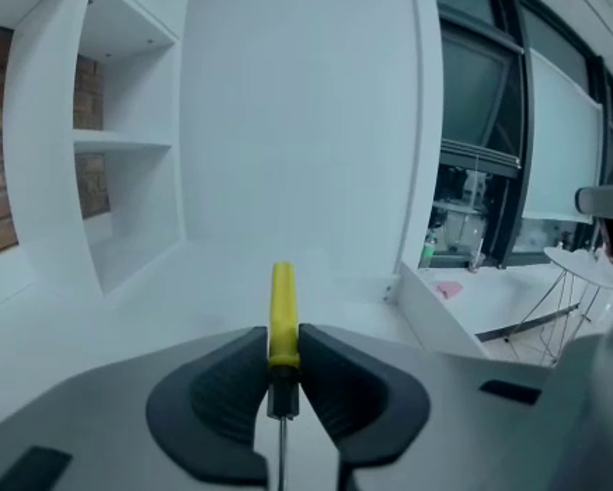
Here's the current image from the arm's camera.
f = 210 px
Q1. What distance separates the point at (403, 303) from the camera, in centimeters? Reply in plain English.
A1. 49.9 centimeters.

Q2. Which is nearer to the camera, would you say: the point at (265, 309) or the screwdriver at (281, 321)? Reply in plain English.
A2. The screwdriver at (281, 321).

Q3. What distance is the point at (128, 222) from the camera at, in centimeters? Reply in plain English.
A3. I'd say 42.7 centimeters.

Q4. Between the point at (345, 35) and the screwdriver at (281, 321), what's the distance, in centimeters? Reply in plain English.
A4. The distance is about 88.9 centimeters.

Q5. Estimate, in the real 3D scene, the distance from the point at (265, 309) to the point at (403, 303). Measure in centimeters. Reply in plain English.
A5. Estimated: 35.9 centimeters.

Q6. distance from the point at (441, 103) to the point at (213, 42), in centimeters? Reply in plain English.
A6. I get 86.5 centimeters.

